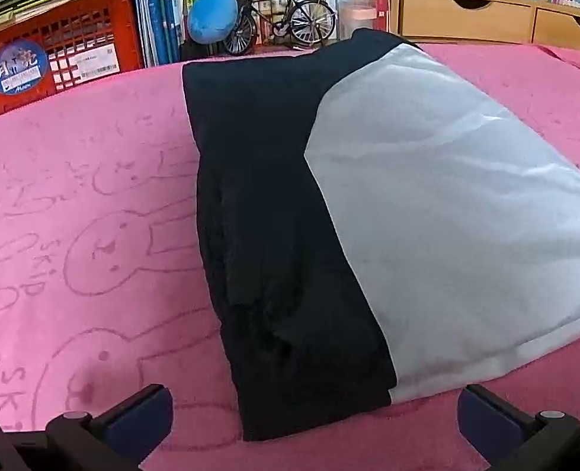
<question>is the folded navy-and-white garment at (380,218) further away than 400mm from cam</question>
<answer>no</answer>
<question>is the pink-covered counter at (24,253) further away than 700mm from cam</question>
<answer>no</answer>
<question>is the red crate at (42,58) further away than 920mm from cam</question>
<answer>no</answer>
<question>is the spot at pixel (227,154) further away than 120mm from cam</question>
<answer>yes</answer>
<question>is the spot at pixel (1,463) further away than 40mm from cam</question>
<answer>yes</answer>
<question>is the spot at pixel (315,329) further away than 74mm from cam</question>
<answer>yes</answer>
